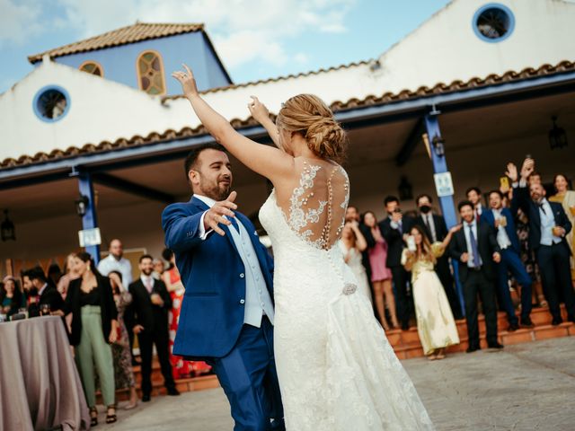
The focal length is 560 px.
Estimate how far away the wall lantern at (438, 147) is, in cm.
866.4
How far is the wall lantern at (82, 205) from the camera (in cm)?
897.7
